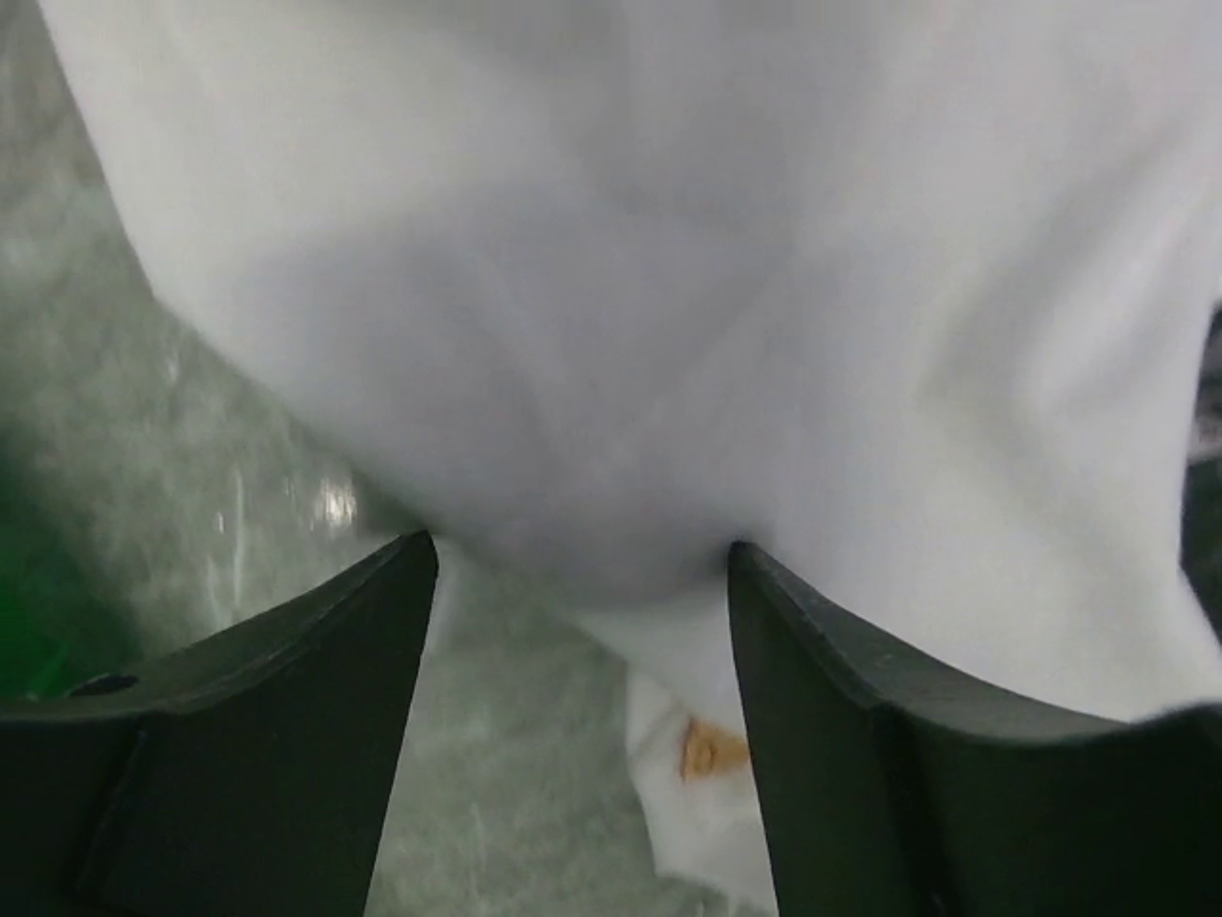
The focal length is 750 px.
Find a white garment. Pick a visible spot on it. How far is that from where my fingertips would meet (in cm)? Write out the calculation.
Where the fingertips would meet: at (578, 552), depth: about 14.9 cm
White garment: at (646, 285), depth: about 14.0 cm
Forward = object depth - fingertip depth = 14.0 - 14.9 = -0.9 cm
Right of the fingertips: about 1.3 cm
Down from the fingertips: about -5.1 cm
Distance = sqrt(forward^2 + right^2 + down^2) = sqrt((-0.9)^2 + 1.3^2 + (-5.1)^2) = 5.3 cm
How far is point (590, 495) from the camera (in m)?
0.153
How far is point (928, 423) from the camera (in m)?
0.158
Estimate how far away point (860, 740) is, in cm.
7.1
